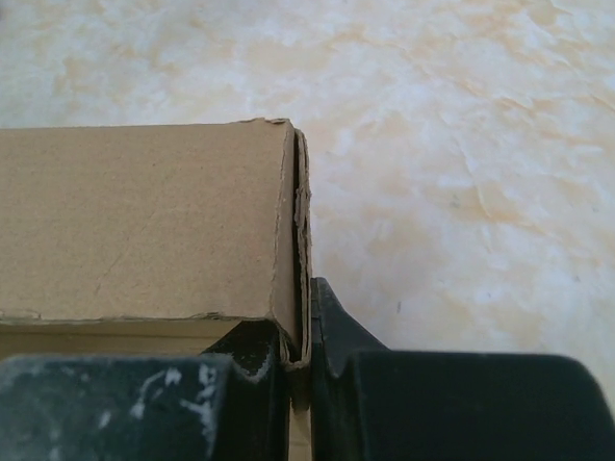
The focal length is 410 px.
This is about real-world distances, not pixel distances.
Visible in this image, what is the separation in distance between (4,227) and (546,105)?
0.34m

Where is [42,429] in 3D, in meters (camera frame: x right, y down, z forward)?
(-0.020, 0.015, 0.030)

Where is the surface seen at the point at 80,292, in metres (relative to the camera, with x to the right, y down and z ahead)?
(-0.045, 0.012, 0.080)

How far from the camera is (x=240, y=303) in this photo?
0.252 ft

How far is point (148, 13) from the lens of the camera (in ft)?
1.38

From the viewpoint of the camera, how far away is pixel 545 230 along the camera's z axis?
263mm

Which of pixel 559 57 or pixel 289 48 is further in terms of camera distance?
pixel 289 48

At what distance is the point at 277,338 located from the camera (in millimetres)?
89

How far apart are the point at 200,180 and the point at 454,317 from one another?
0.663 ft

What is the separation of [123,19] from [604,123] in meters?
0.45

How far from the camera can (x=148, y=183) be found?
3.81 inches

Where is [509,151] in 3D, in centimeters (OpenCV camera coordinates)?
(14.5, -5.7, 29.1)

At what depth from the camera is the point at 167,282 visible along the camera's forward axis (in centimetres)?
8.0

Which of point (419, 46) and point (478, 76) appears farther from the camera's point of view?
point (419, 46)

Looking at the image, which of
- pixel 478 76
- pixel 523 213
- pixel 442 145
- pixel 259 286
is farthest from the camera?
pixel 478 76

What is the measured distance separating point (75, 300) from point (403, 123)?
281mm

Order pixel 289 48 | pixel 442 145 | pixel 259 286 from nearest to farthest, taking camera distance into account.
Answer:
pixel 259 286 < pixel 442 145 < pixel 289 48

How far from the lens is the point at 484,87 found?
31.7cm

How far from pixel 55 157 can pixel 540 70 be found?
1.121 feet

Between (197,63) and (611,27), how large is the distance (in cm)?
34.9

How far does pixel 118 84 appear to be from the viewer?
0.38 meters

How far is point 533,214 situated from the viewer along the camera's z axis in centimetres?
26.8

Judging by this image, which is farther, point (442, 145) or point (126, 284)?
point (442, 145)
